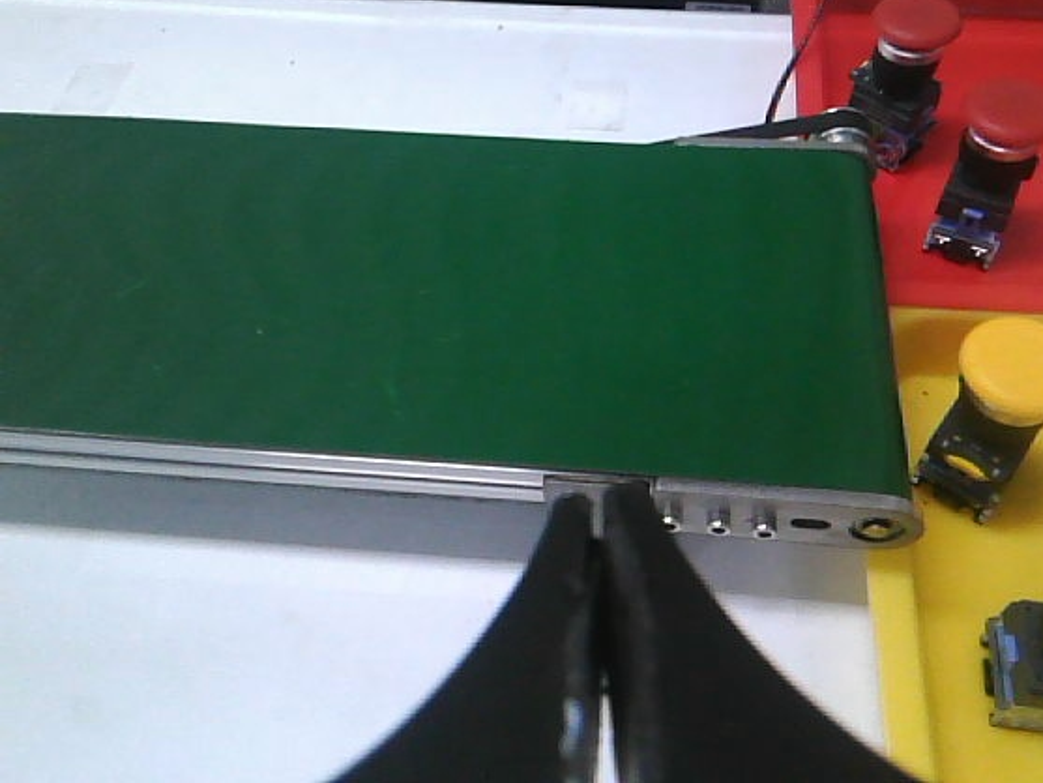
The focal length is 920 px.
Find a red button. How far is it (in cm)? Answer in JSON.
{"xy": [918, 19], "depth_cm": 39.9}
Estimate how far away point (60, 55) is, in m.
0.54
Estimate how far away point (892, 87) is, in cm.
42.0
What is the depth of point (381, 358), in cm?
31.0
